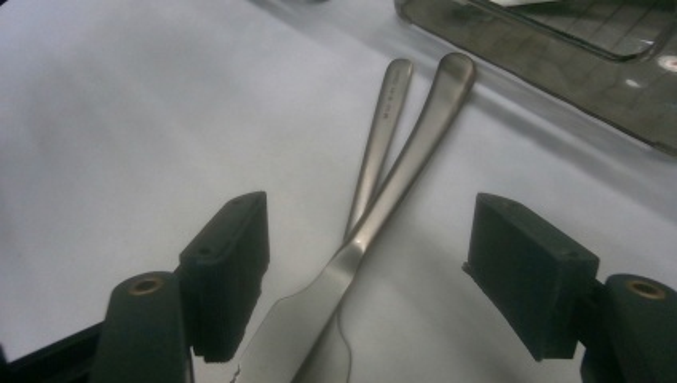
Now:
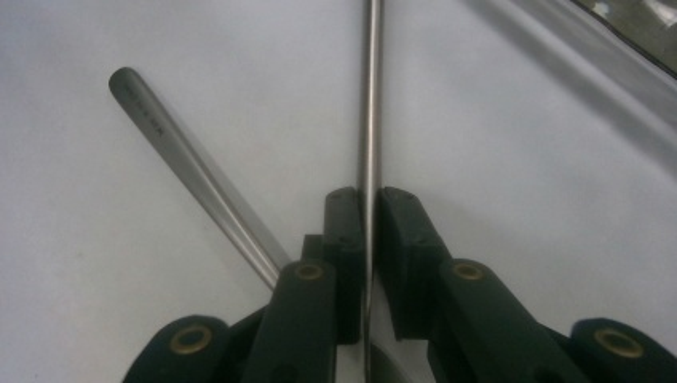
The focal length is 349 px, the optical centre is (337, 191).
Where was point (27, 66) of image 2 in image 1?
[112, 149]
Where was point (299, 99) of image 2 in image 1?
[304, 149]
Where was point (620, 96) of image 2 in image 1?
[537, 121]
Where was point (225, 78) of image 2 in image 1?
[251, 141]
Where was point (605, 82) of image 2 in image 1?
[525, 112]
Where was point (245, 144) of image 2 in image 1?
[265, 184]
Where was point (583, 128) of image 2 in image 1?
[513, 145]
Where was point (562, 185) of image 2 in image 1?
[504, 188]
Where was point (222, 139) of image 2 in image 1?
[249, 183]
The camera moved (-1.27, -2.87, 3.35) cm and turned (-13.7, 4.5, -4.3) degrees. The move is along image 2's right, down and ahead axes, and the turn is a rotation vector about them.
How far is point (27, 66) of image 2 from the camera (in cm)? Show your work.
Same point in image 1: (112, 149)
Lens distortion: small
Without the rotation = (112, 149) rotated by (13.7, -4.5, 4.3) degrees = (61, 34)
Shift in x = 61 - 27 = 34 px
Pixels from centre = 61 - 337 = -276 px
Depth = (focal length * move right - pixels from centre * move ahead) / shift = (349 * (-1.27) - (-276) * 3.35) / 34 = (-443.23 - (-924.6)) / 34 = 481.37 / 34 = 14.2 cm
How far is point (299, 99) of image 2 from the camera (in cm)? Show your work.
Same point in image 1: (304, 149)
Lens distortion: small
Without the rotation = (304, 149) rotated by (13.7, -4.5, 4.3) degrees = (280, 55)
Shift in y = 55 - 99 = -44 px
Pixels from centre = 55 - 191 = -136 px
Depth = (focal length * move down - pixels from centre * move ahead) / shift = (349 * (-2.87) - (-136) * 3.35) / (-44) = (-1001.63 - (-455.6)) / (-44) = -546.03 / (-44) = 12.4 cm
